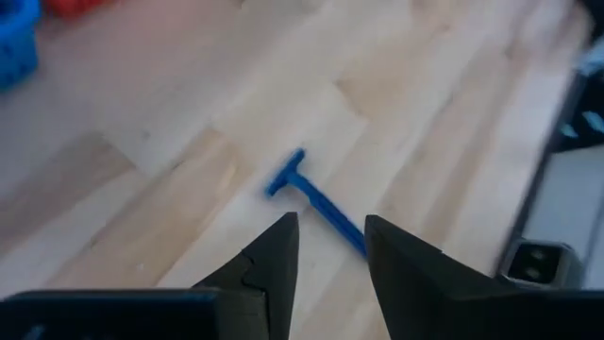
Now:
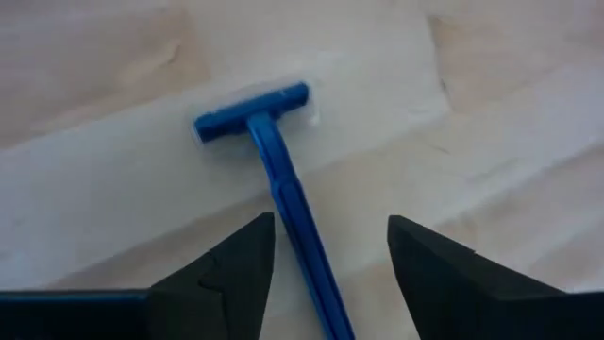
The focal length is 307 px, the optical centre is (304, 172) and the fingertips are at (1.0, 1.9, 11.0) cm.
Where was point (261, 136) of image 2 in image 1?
[297, 180]
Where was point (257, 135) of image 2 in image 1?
[295, 181]
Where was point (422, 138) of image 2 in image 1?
[362, 142]
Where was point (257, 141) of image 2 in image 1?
[297, 183]
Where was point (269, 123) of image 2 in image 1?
[294, 174]
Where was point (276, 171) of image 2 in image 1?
[309, 193]
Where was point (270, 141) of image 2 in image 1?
[299, 181]
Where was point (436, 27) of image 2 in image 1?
[341, 86]
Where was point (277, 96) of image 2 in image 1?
[293, 159]
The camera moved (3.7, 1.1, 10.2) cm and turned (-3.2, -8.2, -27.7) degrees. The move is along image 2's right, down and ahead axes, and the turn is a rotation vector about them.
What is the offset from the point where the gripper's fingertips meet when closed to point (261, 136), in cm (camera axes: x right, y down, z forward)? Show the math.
In image 1: (297, 180)
Lens distortion: small
With the camera's turn undone = (297, 180) rotated by (3.2, 8.2, 27.7) degrees = (341, 170)
Disparity in x = 341 − 261 = 80 px
Pixels from centre = 341 − 304 = 37 px
Depth = (focal length × move right − pixels from centre × move ahead) / disparity = (307 × 3.7 − 37 × 10.2) / 80 = (1135.9 − 377.4) / 80 = 758.5 / 80 = 9.5 cm
Right of the camera = (x − centre x) × depth / focal length = (261 − 304) × 9.5 / 307 = -1.3 cm
Down from the camera = (y − centre y) × depth / focal length = (136 − 172) × 9.5 / 307 = -1.1 cm
Offset = (right, down, depth) − fingertips = (-1.3, -1.1, 9.5) − (1.0, 1.9, 11.0) = (-2.3, -3.0, -1.5) cm
Would the fingertips close on that exact spot? no
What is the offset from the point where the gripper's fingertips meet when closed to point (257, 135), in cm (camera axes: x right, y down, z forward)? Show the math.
In image 1: (295, 181)
Lens distortion: small
With the camera's turn undone = (295, 181) rotated by (3.2, 8.2, 27.7) degrees = (338, 170)
Disparity in x = 338 − 257 = 81 px
Pixels from centre = 338 − 304 = 34 px
Depth = (focal length × move right − pixels from centre × move ahead) / disparity = (307 × 3.7 − 34 × 10.2) / 81 = (1135.9 − 346.8) / 81 = 789.1 / 81 = 9.7 cm
Right of the camera = (x − centre x) × depth / focal length = (257 − 304) × 9.7 / 307 = -1.5 cm
Down from the camera = (y − centre y) × depth / focal length = (135 − 172) × 9.7 / 307 = -1.2 cm
Offset = (right, down, depth) − fingertips = (-1.5, -1.2, 9.7) − (1.0, 1.9, 11.0) = (-2.5, -3.1, -1.3) cm
Would the fingertips close on that exact spot? no
